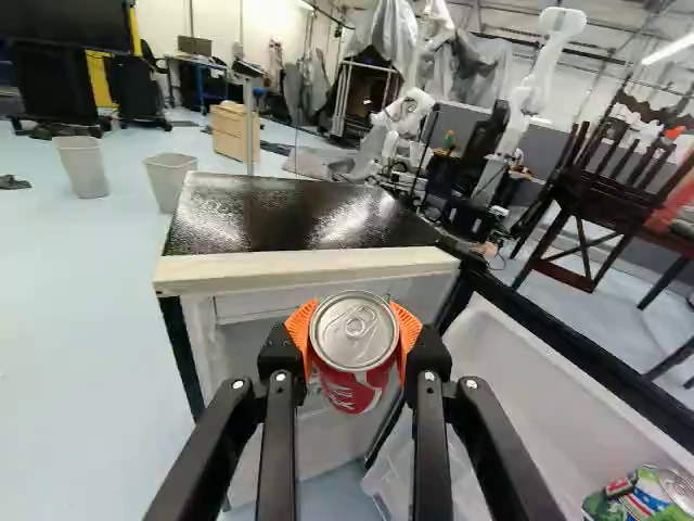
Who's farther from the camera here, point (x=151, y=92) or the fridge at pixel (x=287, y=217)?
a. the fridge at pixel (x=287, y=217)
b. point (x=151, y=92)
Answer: b. point (x=151, y=92)
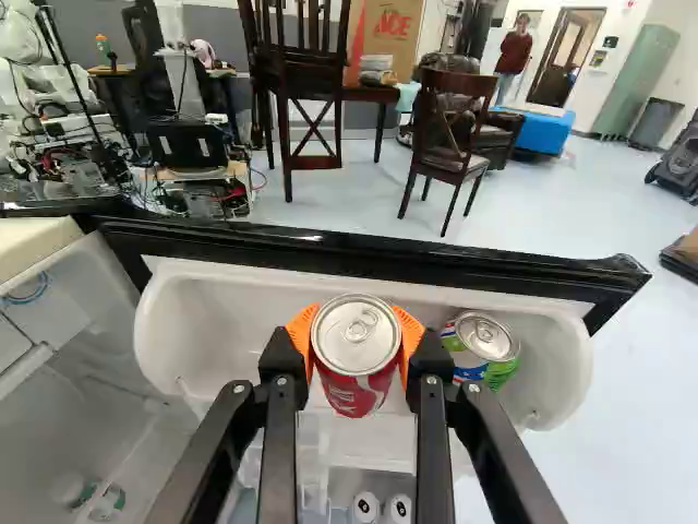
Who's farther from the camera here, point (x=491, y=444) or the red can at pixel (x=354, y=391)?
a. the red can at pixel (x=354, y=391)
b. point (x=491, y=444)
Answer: a. the red can at pixel (x=354, y=391)
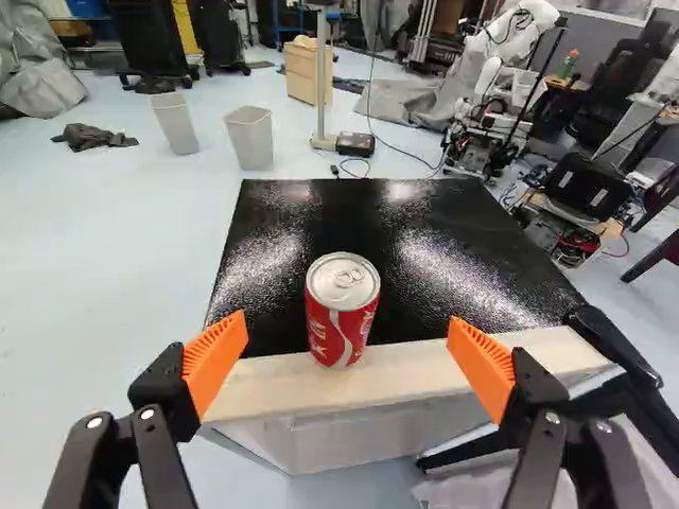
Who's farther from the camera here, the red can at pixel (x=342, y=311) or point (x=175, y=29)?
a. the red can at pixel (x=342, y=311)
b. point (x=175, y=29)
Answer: b. point (x=175, y=29)
